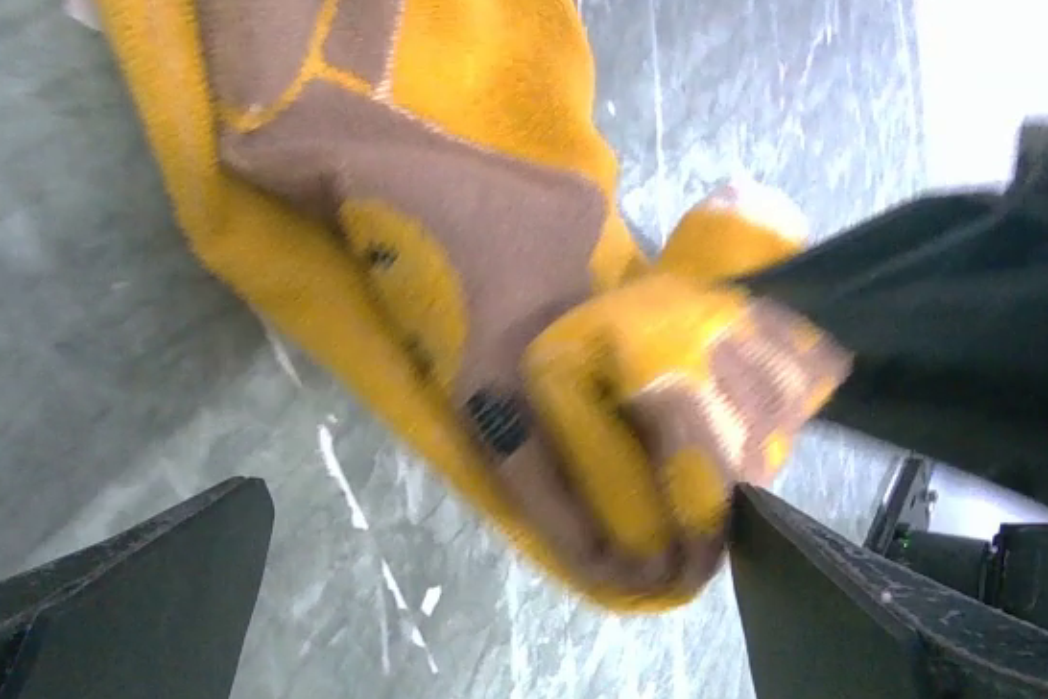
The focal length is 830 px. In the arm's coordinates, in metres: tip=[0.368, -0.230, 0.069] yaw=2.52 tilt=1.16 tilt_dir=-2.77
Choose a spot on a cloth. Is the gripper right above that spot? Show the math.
Cloth: at (359, 68)
Going straight down, the gripper lands at: (495, 498)
Offset right in the image ≈ 0.005 m (measured in the arm's xy plane; from this camera angle, the point appears left of the landing spot)
Offset up in the image ≈ 0.088 m
Image right, in the arm's axes = (cos(yaw), sin(yaw)) = (cos(2.52), sin(2.52)) = (-0.813, 0.582)
Image up, in the arm's axes = (-sin(yaw), cos(yaw)) = (-0.582, -0.813)
Move = offset right * image right + offset up * image up = 0.005 * (-0.813, 0.582) + 0.088 * (-0.582, -0.813) = (-0.055, -0.069) m
Goal = tip + move = (0.368, -0.230) + (-0.055, -0.069) = (0.313, -0.299) m
Distance to move = sqrt((-0.055)^2 + (-0.069)^2) = 0.088 m
Lined up (within 0.02 m)? 0.088 >= 0.02, so no
